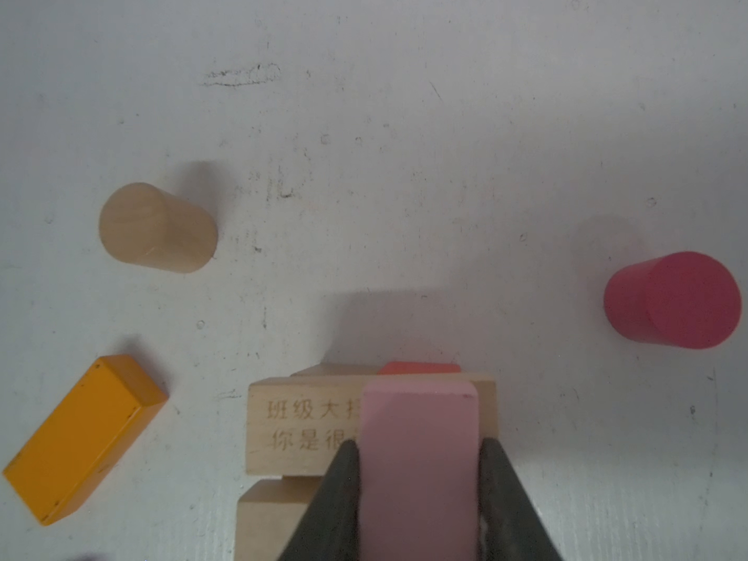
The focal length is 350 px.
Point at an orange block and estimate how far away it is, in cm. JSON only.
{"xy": [115, 400], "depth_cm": 13.8}
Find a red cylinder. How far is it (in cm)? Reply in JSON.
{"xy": [672, 299], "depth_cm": 11.3}
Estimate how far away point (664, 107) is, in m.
0.151
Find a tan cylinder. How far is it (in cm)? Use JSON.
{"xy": [157, 231], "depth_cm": 13.0}
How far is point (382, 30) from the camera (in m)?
0.168
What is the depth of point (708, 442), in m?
0.132
